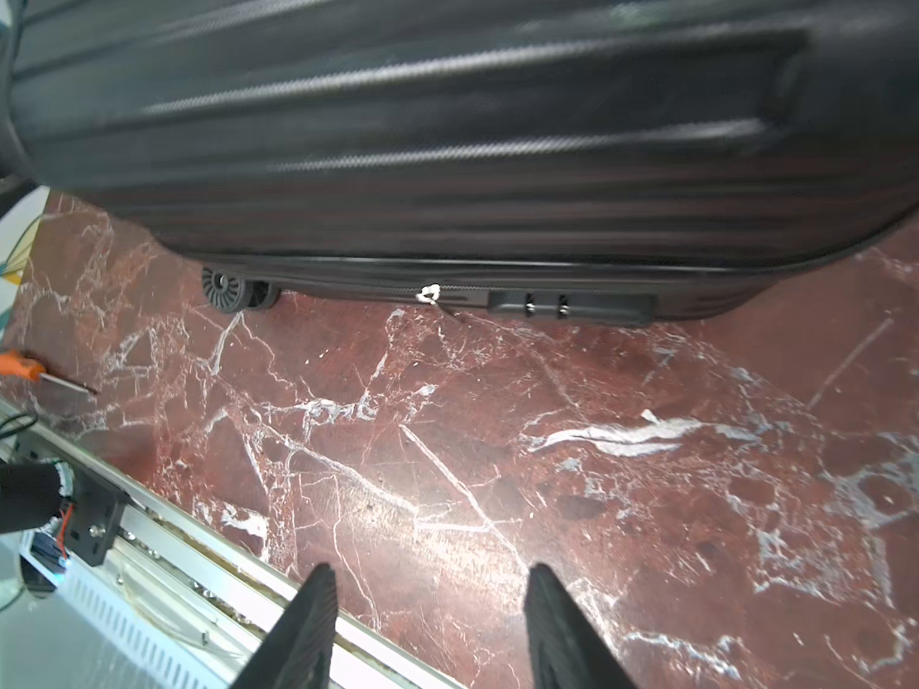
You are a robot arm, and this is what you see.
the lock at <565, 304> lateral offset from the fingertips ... 0.06 meters right
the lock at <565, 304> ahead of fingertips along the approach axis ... 0.12 meters
